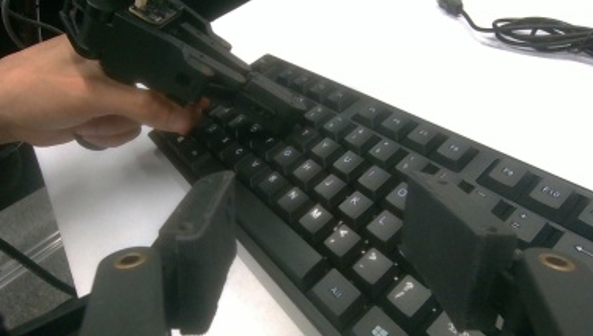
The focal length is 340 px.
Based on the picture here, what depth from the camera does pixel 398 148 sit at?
7.54 inches

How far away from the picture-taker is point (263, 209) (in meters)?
0.19

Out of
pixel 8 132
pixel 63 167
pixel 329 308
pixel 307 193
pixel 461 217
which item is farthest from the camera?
pixel 63 167

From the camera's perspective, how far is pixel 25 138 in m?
0.23

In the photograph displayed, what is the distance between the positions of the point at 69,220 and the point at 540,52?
0.37 m

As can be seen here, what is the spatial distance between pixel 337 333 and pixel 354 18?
1.047 feet

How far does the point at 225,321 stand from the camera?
0.17 meters

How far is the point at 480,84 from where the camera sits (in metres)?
0.25

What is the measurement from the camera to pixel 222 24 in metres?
0.43

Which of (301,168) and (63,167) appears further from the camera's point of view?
(63,167)

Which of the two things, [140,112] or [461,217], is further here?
[140,112]

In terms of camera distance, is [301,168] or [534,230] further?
[301,168]

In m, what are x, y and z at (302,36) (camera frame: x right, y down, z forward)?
(0.006, -0.137, 0.357)

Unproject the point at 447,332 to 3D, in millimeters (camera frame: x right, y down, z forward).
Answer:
(56, 61, 127)

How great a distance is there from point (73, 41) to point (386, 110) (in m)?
0.18

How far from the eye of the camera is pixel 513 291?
6.5 cm

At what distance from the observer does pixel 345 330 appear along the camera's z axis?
138mm

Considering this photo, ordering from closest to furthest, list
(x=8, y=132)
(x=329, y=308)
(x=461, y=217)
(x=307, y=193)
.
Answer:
(x=461, y=217)
(x=329, y=308)
(x=307, y=193)
(x=8, y=132)

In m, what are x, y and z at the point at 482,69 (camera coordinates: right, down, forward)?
(0.139, -0.073, 0.258)

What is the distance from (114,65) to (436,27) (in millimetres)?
271

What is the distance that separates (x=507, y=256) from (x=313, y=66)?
0.887 ft

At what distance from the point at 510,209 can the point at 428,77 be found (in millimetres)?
143

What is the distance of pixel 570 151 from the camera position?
19.2 centimetres
